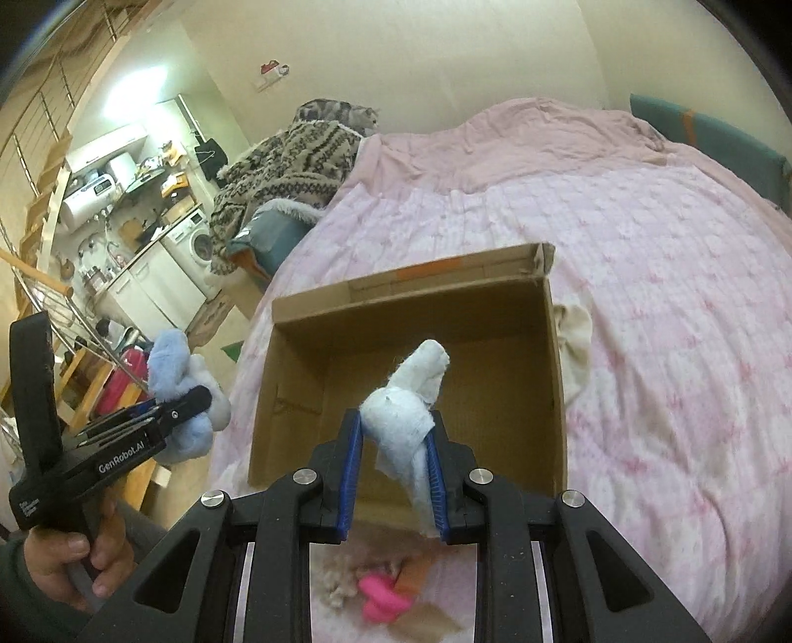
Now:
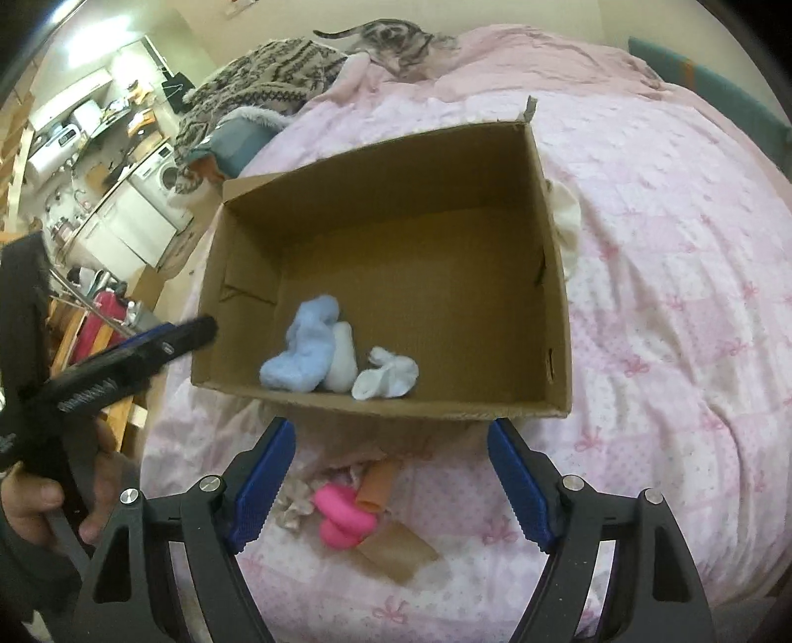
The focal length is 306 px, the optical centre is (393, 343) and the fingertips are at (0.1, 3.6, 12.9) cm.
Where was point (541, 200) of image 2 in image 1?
[552, 341]
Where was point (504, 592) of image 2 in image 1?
out of view
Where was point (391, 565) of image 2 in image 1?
[421, 635]
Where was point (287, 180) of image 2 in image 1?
[334, 313]
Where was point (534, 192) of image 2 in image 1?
[547, 334]
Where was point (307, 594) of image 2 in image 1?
out of view
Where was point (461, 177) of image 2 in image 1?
[489, 318]
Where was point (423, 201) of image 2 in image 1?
[455, 333]
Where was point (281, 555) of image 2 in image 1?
[324, 626]
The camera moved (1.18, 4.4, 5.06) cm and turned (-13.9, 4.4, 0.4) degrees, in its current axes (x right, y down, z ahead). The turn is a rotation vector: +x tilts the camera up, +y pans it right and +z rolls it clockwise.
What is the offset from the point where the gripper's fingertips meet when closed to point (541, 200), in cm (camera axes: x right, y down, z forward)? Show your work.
In image 1: (552, 341)
Lens distortion: too large to triangulate
Depth by eye ≈ 14.8 cm
Right of the camera ≈ 8.6 cm
Down from the camera ≈ -8.3 cm
Offset = (right, down, depth) − fingertips = (8.6, -8.3, 14.8) − (0.1, 3.6, 12.9) = (8.5, -11.9, 1.9) cm
Between the fingers? no
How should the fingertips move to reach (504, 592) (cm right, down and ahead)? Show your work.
In image 1: out of view, so can't triangulate
Depth by eye ≈ 13.9 cm
Right of the camera ≈ 7.3 cm
Down from the camera ≈ 16.3 cm
Offset = (right, down, depth) − fingertips = (7.3, 16.3, 13.9) − (0.1, 3.6, 12.9) = (7.2, 12.7, 1.0) cm
Between the fingers? no
